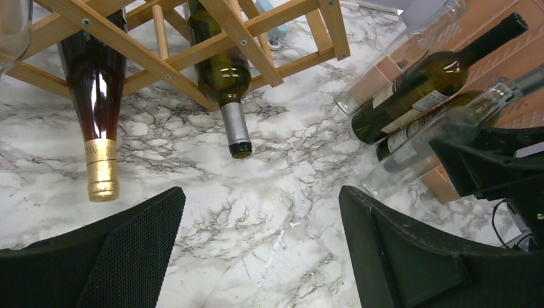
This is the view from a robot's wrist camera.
Could you tell me how long the gold cap at <101, 151> is in the real world? Answer in cm.
6.5
Between the light blue stapler at <274, 36> and the gold cap at <101, 151>, which is nearer the lens?
gold cap
Depth of the wine rack at <78, 15> from the viewer? Answer in cm.
23.8
Say the depth of the brown bottle at <93, 63>. Answer in cm.
29.9
